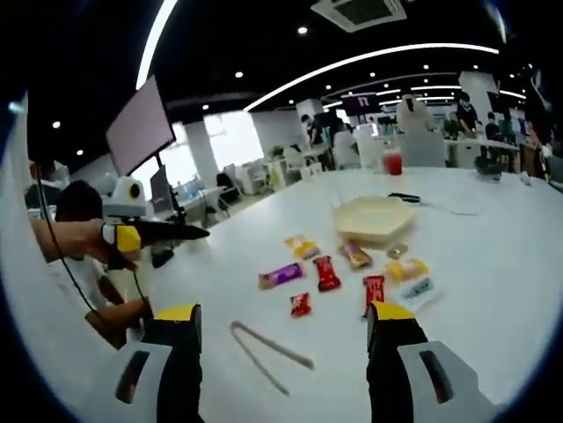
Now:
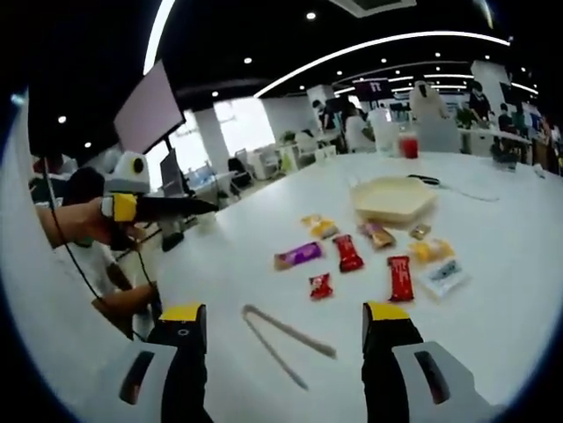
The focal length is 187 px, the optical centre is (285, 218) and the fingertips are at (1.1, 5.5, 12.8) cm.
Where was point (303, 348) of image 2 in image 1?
[285, 360]
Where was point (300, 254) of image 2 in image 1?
[282, 274]
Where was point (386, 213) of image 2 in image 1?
[365, 234]
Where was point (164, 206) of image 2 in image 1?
[160, 231]
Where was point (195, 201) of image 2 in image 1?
[188, 226]
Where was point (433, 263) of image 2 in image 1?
[407, 282]
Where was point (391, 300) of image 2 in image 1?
[365, 316]
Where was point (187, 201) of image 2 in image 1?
[181, 226]
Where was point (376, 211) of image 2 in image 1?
[355, 232]
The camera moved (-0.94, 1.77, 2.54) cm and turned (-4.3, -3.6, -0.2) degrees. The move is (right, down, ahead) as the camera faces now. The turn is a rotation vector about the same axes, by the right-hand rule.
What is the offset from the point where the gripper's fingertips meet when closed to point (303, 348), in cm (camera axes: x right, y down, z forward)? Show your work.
Match in image 1: (285, 360)
Lens distortion: too large to triangulate
Depth by eye ≈ 17.0 cm
Right of the camera ≈ 2.1 cm
Down from the camera ≈ 14.4 cm
Offset = (right, down, depth) - fingertips = (2.1, 14.4, 17.0) - (1.1, 5.5, 12.8) = (1.0, 8.9, 4.2) cm
Is that point where the fingertips would close? no
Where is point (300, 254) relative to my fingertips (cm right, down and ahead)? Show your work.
Match in image 1: (282, 274)
Lens distortion: small
With the camera's turn undone = (282, 274) rotated by (4.3, 3.6, 0.2) degrees = (294, 259)
Shift in x = 294 - 300 = -6 px, too small to triangulate
Depth by eye ≈ 31.2 cm
Right of the camera = (x - centre x) × depth / focal length = (300 - 285) × 31.2 / 187 = 2.5 cm
Down from the camera = (y - centre y) × depth / focal length = (254 - 218) × 31.2 / 187 = 6.0 cm
Offset = (right, down, depth) - fingertips = (2.5, 6.0, 31.2) - (1.1, 5.5, 12.8) = (1.4, 0.5, 18.4) cm
Is that point where the fingertips would close? no
